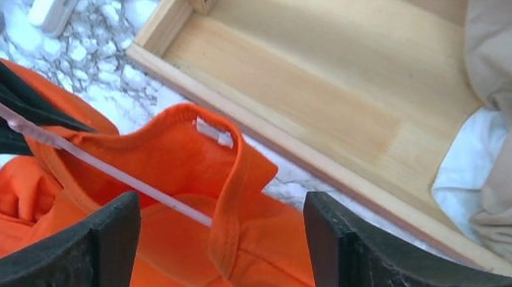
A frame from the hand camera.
Along the approach direction, how far must the gripper still advance to reach the cloth at x=510, y=10? A rough figure will do.
24 centimeters
Operator check: the cloth at x=510, y=10 left or right of TCP?
right
